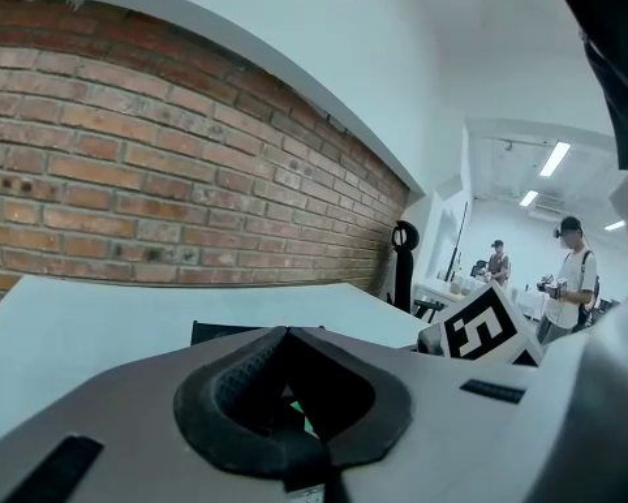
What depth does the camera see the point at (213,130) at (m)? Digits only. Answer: 0.416
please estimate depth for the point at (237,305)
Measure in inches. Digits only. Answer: 19.8
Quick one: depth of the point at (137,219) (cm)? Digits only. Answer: 35.6
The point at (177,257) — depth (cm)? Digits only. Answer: 45.7
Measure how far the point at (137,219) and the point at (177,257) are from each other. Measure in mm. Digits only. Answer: 147
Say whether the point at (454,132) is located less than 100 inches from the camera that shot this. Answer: yes
